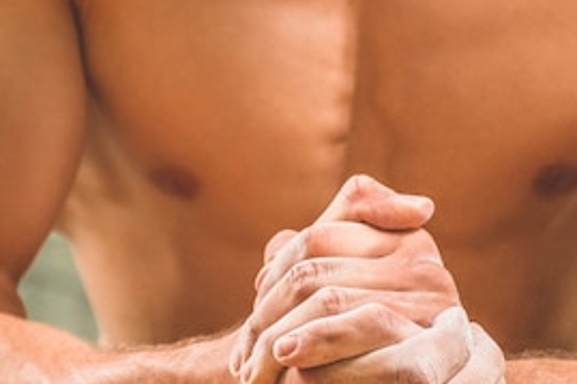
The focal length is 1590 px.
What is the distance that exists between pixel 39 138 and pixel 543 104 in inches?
15.1

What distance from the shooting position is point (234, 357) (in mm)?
927

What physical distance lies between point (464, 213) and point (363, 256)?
395mm

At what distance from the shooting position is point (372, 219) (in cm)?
89

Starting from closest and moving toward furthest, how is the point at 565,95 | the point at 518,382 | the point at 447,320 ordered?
the point at 447,320
the point at 518,382
the point at 565,95

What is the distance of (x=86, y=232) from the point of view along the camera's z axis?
1380mm

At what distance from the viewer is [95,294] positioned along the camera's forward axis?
1.41 meters

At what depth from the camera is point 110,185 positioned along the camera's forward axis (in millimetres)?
1321

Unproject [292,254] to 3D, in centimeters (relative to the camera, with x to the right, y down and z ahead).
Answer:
(0, 3, 87)

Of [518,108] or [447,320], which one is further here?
[518,108]

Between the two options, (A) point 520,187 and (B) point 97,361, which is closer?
(B) point 97,361

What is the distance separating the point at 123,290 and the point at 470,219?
0.31 meters

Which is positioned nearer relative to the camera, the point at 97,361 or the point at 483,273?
the point at 97,361

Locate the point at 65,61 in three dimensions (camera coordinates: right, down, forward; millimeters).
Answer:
(-168, -99, 1206)

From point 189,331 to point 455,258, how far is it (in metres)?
0.23

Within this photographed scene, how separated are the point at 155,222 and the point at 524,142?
1.00 feet

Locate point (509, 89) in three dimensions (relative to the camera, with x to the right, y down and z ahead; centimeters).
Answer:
(17, -8, 122)

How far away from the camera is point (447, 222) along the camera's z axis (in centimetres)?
126

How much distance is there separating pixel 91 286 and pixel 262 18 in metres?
0.32

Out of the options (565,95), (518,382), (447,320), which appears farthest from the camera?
(565,95)

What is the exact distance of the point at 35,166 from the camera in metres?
1.18

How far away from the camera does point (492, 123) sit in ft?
4.04

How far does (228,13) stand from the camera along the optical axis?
124 centimetres
